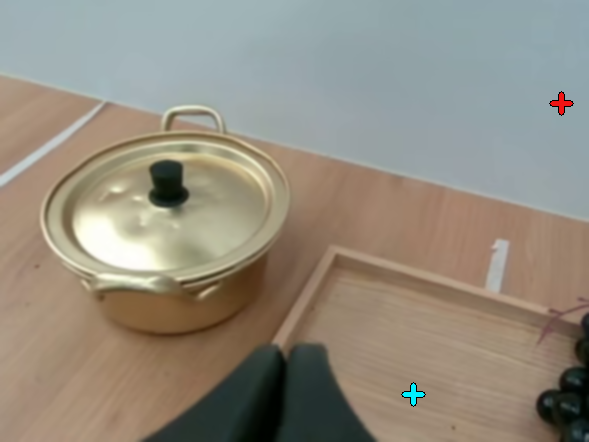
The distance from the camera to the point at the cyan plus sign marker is 15 in.
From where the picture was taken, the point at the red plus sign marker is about 19 in away.
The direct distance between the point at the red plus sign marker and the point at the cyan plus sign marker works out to 11 in.
